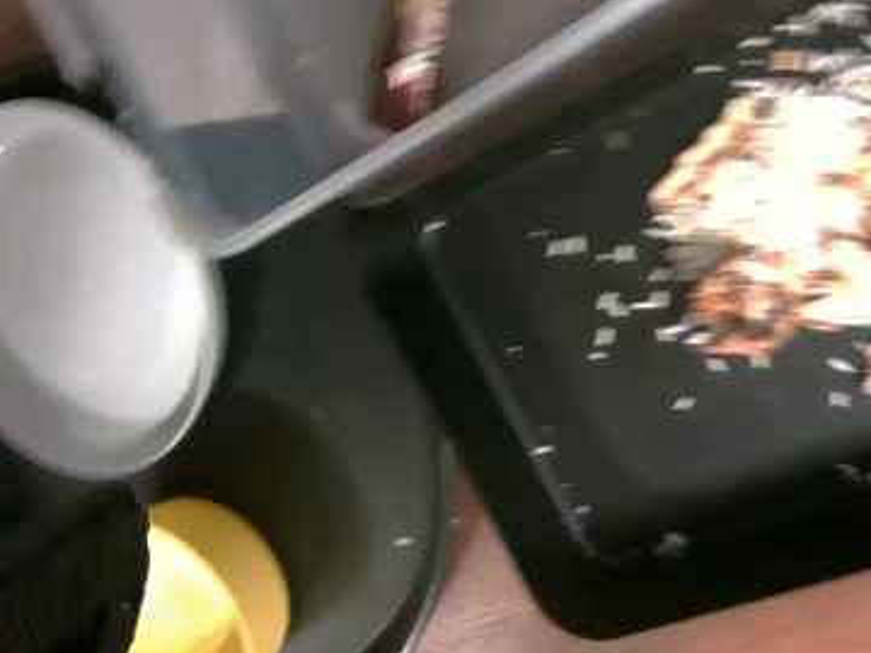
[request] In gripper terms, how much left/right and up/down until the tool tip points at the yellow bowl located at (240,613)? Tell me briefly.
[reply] Shift 12.4 cm left and 22.6 cm down.
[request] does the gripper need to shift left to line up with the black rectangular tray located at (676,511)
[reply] No.
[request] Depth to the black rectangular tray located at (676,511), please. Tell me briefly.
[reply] It's roughly 32.2 cm from the lens.
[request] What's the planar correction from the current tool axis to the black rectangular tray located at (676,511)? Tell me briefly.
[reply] Go 6.5 cm right and 16.4 cm down.
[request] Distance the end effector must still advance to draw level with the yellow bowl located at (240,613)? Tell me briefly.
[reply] About 17.6 cm.
